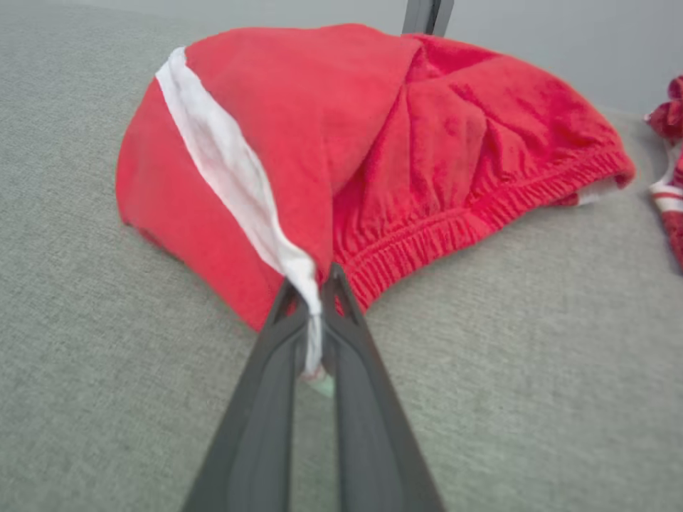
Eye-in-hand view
<question>depth from camera for the point at (x=154, y=200)
[A] 24.4 cm
[B] 14.3 cm</question>
<answer>[B] 14.3 cm</answer>
<question>Which is closer to the camera if you compare the point at (x=229, y=359) and the gathered elastic waistband at (x=471, y=227)?
[A] the gathered elastic waistband at (x=471, y=227)
[B] the point at (x=229, y=359)</question>
<answer>[B] the point at (x=229, y=359)</answer>
<question>distance camera the point at (x=519, y=373)
[A] 80.9 cm
[B] 23.9 cm
[C] 44.0 cm
[D] 13.0 cm</question>
<answer>[D] 13.0 cm</answer>
<question>Camera distance of the point at (x=625, y=198)?
[A] 19.6 cm
[B] 28.3 cm</question>
<answer>[A] 19.6 cm</answer>
